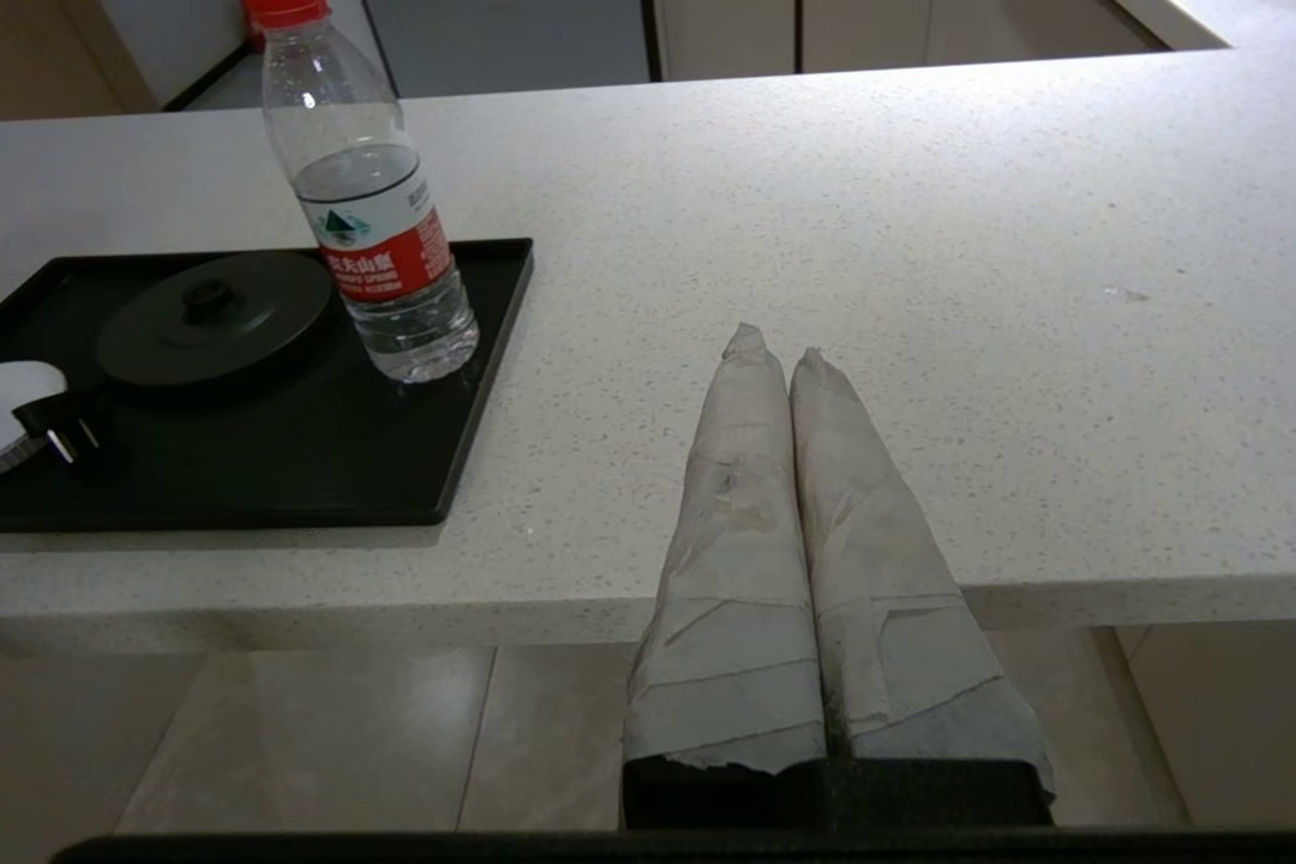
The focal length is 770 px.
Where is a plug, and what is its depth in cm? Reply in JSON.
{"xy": [64, 433], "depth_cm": 40.6}
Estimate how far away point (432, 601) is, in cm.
34.8
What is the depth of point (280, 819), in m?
1.09
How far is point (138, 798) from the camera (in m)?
1.11
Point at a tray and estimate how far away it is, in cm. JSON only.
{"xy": [307, 456], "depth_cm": 41.4}
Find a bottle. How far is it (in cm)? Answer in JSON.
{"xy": [381, 227], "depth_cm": 38.2}
